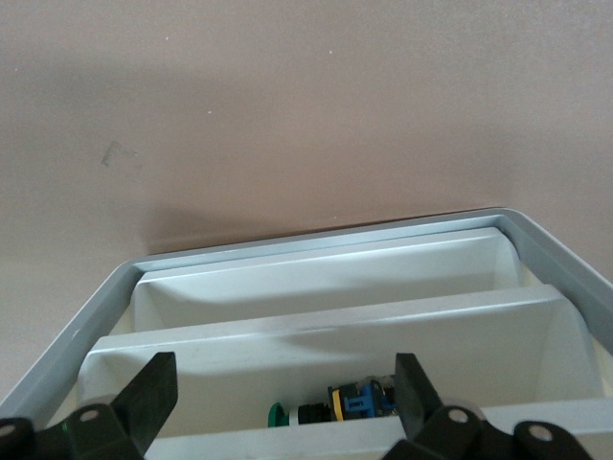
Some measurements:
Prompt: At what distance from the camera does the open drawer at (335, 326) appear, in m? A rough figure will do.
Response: roughly 0.19 metres

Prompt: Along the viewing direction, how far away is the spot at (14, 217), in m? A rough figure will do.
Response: roughly 0.27 metres

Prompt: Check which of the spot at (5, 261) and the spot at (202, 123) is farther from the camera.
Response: the spot at (5, 261)

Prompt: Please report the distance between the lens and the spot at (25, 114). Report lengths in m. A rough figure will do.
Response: roughly 0.23 metres

